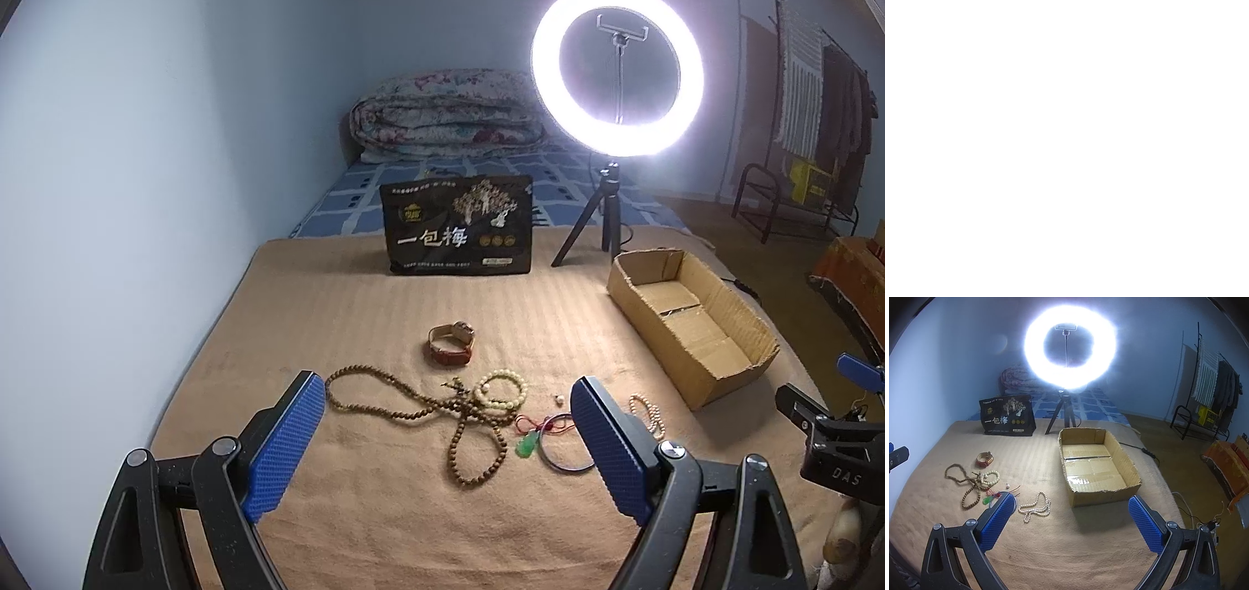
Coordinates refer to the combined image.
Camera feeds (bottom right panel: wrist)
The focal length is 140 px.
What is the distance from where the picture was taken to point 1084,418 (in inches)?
28.69

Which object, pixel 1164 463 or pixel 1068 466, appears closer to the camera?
pixel 1068 466

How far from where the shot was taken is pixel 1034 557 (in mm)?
203

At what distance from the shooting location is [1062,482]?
35.9 centimetres

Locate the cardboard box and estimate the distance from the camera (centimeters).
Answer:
(1105, 496), 27.6 centimeters

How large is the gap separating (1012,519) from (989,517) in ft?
0.760

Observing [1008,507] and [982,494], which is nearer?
[1008,507]

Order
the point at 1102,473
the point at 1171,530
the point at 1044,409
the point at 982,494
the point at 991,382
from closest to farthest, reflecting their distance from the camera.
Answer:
the point at 1171,530 < the point at 982,494 < the point at 1102,473 < the point at 1044,409 < the point at 991,382

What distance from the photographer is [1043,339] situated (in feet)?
1.065

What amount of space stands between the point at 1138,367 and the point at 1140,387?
0.945 feet

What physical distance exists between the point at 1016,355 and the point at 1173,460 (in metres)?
1.965

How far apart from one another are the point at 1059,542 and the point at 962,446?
0.525 metres

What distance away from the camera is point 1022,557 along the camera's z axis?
0.199 meters

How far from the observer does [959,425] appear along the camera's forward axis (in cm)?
57.9

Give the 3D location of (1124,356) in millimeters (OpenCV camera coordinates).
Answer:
(680, -1217, 1331)

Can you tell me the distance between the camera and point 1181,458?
3.443 feet

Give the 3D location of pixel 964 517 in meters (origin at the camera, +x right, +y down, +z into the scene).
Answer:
(-0.258, 0.156, 0.239)

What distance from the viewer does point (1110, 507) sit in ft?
1.006
